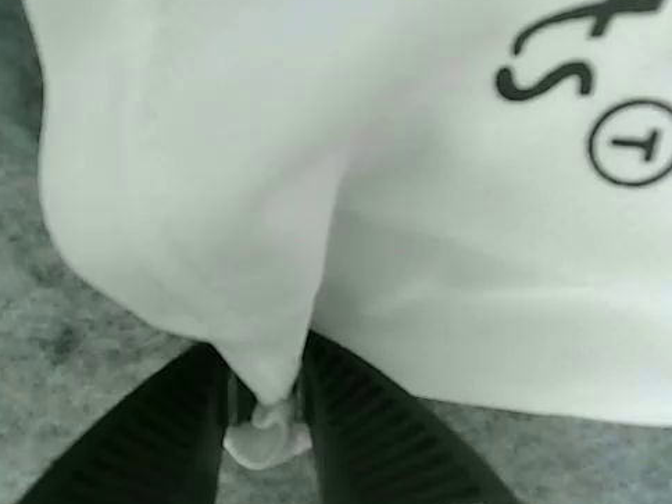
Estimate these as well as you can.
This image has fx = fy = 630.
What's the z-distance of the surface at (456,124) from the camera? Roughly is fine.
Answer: The surface at (456,124) sits about 12 centimeters away.
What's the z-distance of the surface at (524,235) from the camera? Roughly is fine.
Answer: The surface at (524,235) sits about 13 centimeters away.
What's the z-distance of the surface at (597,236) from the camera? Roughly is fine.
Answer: The surface at (597,236) sits about 14 centimeters away.
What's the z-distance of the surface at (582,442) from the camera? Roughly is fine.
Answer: The surface at (582,442) sits about 15 centimeters away.
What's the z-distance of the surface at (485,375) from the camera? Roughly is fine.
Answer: The surface at (485,375) sits about 15 centimeters away.
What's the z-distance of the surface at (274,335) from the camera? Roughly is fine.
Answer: The surface at (274,335) sits about 14 centimeters away.
